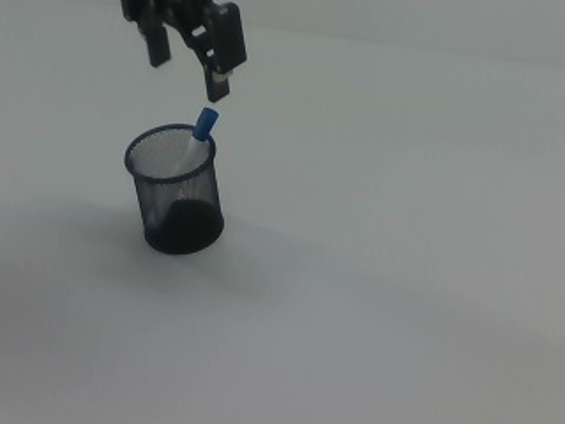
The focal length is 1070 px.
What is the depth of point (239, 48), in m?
0.92
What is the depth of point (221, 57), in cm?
90.6
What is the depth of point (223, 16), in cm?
89.1
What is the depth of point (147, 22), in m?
0.97
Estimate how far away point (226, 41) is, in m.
0.90
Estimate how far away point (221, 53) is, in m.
0.90
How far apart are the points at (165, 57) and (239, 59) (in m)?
0.12
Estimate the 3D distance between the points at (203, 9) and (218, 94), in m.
0.09
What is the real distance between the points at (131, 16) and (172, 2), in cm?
8.1
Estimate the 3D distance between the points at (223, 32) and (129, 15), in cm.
13.4
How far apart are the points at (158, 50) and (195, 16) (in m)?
0.11
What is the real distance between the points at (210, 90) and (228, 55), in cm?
4.4
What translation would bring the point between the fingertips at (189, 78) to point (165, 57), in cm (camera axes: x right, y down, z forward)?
-2.4, -2.0, 2.5
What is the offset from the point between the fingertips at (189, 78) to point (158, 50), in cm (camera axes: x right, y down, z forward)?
-3.0, -2.7, 1.5
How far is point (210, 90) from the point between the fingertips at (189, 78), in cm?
4.9
